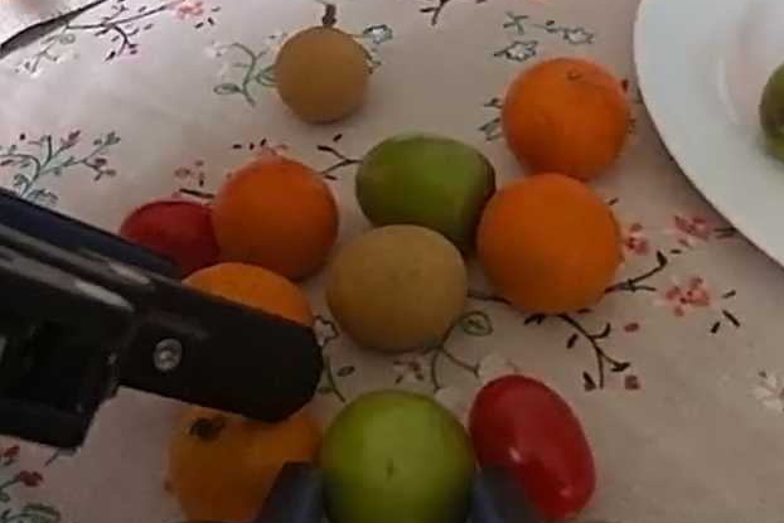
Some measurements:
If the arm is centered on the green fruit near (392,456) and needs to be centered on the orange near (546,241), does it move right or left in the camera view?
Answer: right
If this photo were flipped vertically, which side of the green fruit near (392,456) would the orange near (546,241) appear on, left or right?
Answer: right
